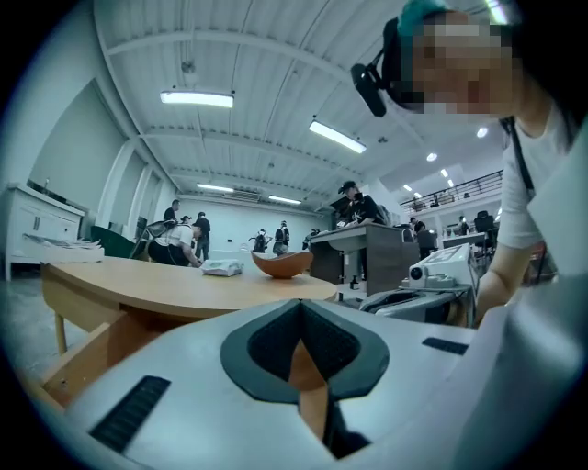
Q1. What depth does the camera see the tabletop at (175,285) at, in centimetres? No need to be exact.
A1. About 24 cm.

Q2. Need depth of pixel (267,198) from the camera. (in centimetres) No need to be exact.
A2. About 487 cm.

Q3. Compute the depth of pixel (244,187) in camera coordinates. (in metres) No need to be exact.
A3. About 4.53 m.

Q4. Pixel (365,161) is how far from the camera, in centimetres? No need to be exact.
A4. About 305 cm.

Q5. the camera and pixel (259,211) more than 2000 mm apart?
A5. Yep.

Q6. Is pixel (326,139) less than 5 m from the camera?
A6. Yep.

